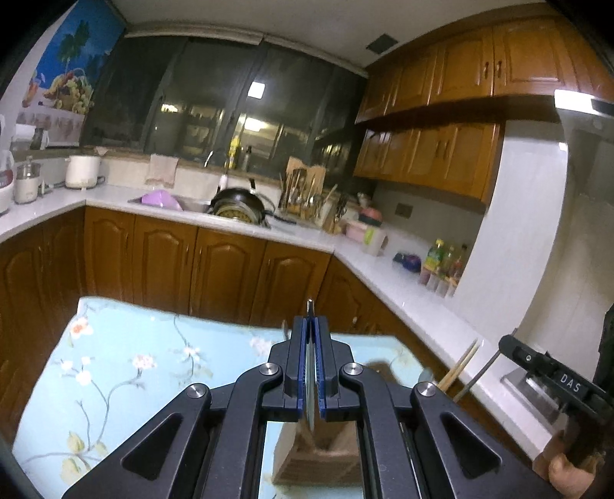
**Question:** Is a wooden holder visible?
**Answer:** Yep.

